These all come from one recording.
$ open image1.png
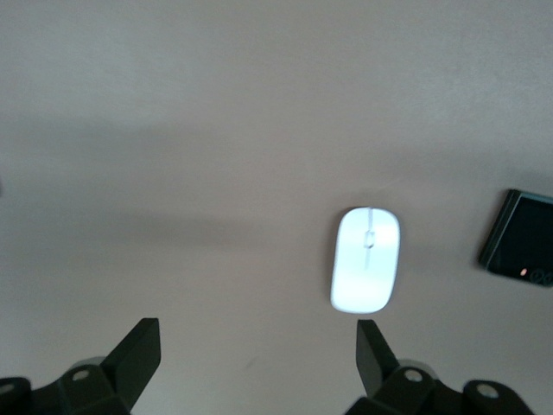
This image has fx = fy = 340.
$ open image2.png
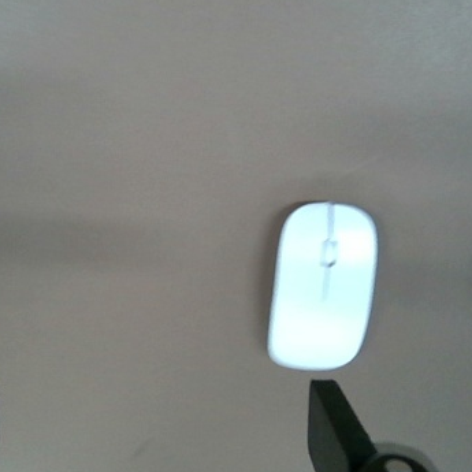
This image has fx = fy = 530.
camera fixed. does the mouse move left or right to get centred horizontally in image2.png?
left

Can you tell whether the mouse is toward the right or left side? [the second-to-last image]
right

